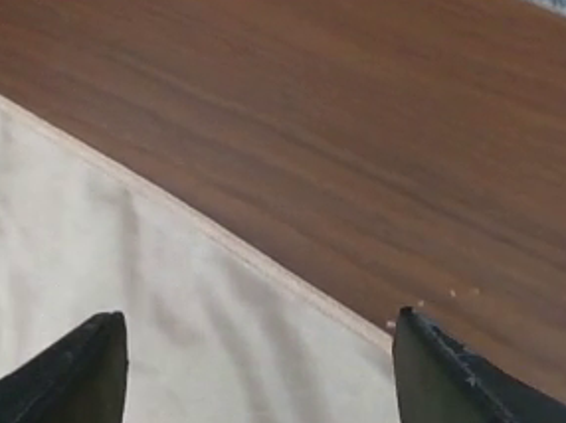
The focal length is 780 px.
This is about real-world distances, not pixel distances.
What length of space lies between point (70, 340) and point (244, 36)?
24.4cm

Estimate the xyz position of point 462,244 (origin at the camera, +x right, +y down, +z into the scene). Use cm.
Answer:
(7.2, 1.3, 31.5)

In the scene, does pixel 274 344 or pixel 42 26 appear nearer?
pixel 274 344

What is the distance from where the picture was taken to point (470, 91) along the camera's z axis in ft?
1.074

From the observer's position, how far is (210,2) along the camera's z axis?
35.5 centimetres

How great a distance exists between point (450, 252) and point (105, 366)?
0.210m

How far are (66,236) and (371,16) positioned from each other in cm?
16.5

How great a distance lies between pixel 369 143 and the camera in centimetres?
33.0

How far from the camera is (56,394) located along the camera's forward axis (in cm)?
10.0

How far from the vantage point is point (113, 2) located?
0.363 metres

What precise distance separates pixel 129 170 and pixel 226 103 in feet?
0.171

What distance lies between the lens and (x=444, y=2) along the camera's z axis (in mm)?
337

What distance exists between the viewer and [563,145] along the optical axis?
31.7cm

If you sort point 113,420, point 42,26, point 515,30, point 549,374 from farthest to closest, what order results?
point 42,26 → point 515,30 → point 549,374 → point 113,420

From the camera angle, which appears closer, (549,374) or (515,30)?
(549,374)

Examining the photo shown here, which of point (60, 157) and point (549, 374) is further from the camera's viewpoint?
point (60, 157)

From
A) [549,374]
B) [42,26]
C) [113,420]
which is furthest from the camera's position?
[42,26]

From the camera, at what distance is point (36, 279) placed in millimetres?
341

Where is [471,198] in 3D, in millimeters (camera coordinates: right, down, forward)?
(76, -5, 318)

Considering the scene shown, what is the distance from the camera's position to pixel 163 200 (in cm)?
33.9

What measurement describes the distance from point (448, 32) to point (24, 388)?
0.274 meters

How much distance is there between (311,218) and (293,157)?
28 millimetres

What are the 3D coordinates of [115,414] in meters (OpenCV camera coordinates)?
(-0.030, 0.036, 0.138)
